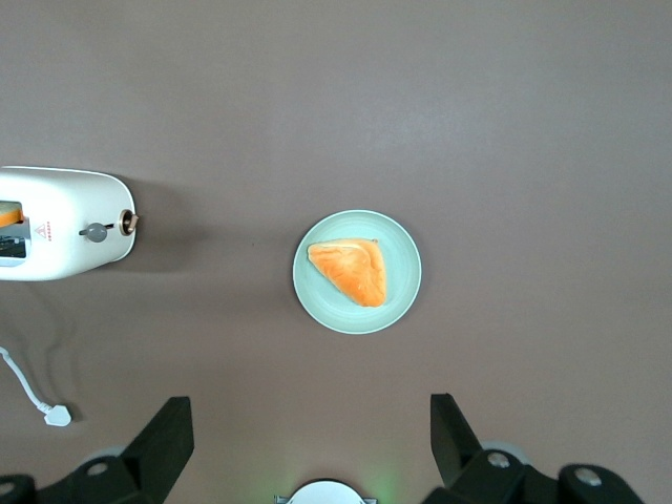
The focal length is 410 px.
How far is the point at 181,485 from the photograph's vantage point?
0.722 m

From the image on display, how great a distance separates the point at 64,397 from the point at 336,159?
2.014 feet

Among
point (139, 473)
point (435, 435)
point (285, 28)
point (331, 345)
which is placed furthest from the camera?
point (331, 345)

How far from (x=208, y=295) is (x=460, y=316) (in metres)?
0.413

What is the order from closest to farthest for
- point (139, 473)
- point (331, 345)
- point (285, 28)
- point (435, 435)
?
point (139, 473) < point (435, 435) < point (285, 28) < point (331, 345)

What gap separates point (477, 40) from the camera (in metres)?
0.586

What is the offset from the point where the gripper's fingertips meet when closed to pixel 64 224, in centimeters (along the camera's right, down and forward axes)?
(-31.7, -8.7, 31.9)

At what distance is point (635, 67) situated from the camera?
1.954 feet

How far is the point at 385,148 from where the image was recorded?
2.012 ft

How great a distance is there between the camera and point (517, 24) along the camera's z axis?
0.583m

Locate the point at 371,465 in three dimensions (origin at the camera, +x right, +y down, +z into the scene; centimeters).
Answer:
(5.5, 38.0, 71.8)

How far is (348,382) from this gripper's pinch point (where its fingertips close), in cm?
55.8

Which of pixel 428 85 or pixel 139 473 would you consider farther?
pixel 428 85

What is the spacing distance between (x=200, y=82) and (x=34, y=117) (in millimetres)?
256

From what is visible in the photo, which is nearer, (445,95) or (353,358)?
(445,95)

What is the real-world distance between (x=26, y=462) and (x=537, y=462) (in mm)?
909

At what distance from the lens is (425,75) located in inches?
23.39

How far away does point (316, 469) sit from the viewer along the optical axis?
2.358ft

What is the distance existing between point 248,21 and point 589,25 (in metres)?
0.496

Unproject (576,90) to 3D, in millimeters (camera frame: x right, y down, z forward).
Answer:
(354, -243, 601)

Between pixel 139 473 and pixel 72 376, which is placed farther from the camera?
pixel 72 376

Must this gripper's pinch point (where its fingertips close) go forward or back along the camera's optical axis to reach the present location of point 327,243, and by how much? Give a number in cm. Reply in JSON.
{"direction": "forward", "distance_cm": 46.9}

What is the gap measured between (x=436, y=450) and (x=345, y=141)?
1.757ft

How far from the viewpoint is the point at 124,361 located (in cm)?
67.6

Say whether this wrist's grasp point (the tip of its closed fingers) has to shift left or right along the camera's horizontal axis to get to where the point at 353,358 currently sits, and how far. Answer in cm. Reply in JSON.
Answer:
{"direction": "right", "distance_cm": 3.1}

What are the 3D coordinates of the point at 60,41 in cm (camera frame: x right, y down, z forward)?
(-40.5, -30.6, 58.0)

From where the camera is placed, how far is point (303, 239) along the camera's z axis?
62.0cm
